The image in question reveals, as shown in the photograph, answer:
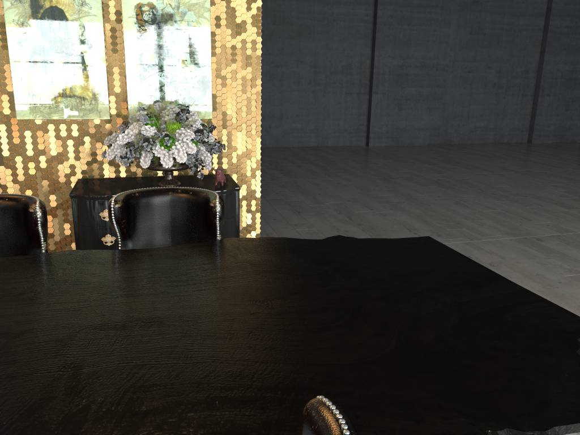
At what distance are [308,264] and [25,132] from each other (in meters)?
3.25

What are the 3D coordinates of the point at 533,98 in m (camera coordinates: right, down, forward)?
(6.49, -3.02, 13.36)

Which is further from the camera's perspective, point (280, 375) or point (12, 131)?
point (12, 131)

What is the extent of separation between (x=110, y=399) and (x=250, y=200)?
373 cm

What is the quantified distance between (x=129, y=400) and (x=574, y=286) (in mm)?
4029

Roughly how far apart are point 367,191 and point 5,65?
4904mm

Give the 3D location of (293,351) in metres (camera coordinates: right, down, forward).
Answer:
(0.01, 0.36, 1.31)

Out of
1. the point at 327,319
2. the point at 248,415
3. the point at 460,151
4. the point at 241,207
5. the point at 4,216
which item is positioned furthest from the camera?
the point at 460,151

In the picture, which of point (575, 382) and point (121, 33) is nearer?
point (575, 382)

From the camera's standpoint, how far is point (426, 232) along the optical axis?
18.0 feet

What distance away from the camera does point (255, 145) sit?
4671mm

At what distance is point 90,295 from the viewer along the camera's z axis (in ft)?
5.29

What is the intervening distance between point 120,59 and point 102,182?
103 cm

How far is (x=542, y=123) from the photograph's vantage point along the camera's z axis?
44.1 feet

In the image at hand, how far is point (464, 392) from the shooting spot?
1.16m

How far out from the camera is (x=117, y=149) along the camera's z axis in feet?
12.6

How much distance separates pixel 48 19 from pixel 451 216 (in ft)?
15.5

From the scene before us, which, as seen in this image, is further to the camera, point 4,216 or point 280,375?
point 4,216

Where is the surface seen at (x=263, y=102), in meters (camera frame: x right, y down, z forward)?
(-0.60, -2.49, 11.40)

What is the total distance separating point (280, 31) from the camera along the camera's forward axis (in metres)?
11.1

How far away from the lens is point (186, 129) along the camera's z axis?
12.5 feet

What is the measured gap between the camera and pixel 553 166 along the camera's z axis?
9955 millimetres

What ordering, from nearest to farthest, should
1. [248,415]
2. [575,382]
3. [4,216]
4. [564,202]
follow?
[248,415] < [575,382] < [4,216] < [564,202]
